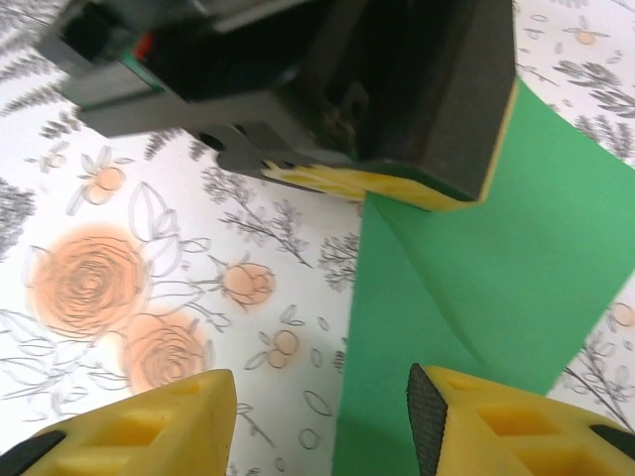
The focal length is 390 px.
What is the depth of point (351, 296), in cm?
14.6
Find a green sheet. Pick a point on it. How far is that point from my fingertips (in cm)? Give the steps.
Where the fingertips would meet: pixel (325, 385), depth ~ 9.3 cm
Green sheet: pixel (492, 292), depth ~ 14.9 cm
Ahead = object depth - fingertip depth = 14.9 - 9.3 = 5.6 cm
Right of the fingertips ~ 6.5 cm
Down from the fingertips ~ -1.5 cm
Total distance = sqrt(ahead**2 + right**2 + down**2) = sqrt(5.6**2 + 6.5**2 + (-1.5)**2) = 8.7 cm
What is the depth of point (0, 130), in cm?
16.2
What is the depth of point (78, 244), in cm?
14.7
